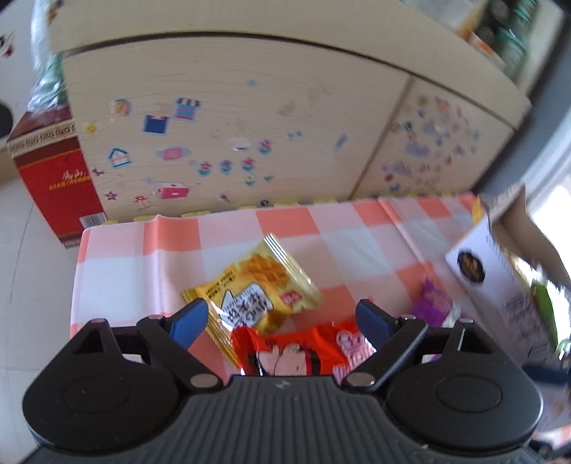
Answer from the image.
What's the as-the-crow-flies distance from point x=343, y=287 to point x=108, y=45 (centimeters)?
Somewhere around 24.9 centimeters.

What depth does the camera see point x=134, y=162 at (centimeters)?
Roughly 18.1 centimeters.

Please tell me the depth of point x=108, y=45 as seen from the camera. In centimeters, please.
Close to 10.1 centimeters.

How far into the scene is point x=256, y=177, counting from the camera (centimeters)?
Maybe 23.4 centimeters.

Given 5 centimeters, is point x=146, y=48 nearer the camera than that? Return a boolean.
false

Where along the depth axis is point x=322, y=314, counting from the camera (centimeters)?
19.6 centimeters from the camera.

